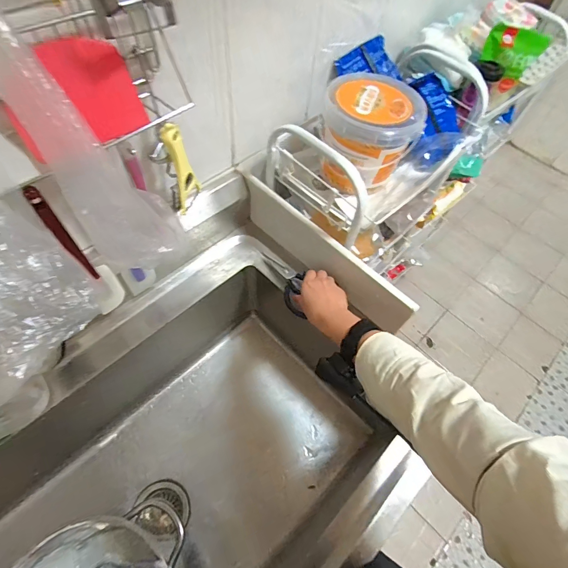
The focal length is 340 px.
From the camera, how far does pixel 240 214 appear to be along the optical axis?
2.367 feet

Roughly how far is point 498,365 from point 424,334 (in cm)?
31.7

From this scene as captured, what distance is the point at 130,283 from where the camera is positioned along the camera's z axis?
1.989 feet

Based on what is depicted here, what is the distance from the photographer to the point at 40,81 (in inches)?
10.07

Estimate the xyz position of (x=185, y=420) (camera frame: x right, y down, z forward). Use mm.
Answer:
(-215, 297, 744)

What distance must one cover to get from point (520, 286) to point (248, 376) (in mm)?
1476

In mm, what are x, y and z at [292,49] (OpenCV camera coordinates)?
(14, -406, 589)

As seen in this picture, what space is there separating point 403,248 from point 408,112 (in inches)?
24.29

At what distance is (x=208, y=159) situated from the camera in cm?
62.2

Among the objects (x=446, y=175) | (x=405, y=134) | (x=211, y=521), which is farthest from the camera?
(x=446, y=175)

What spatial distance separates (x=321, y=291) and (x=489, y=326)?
130.1 centimetres

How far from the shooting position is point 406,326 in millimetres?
1474

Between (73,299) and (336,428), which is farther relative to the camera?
(336,428)

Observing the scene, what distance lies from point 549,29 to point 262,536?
4.318 ft

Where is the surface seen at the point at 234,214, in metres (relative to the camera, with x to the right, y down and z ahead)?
(-0.106, -0.146, 0.722)

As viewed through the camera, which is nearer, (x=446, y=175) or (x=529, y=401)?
(x=446, y=175)

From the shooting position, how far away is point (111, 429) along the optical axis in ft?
2.365

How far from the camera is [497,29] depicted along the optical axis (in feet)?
2.257

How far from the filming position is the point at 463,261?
1.682 m

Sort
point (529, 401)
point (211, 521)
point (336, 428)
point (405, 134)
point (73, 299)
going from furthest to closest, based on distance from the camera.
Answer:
point (529, 401) > point (336, 428) > point (211, 521) > point (405, 134) > point (73, 299)

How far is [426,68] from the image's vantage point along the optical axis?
748 millimetres

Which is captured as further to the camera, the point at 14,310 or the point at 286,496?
the point at 286,496

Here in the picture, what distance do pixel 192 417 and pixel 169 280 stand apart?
310mm
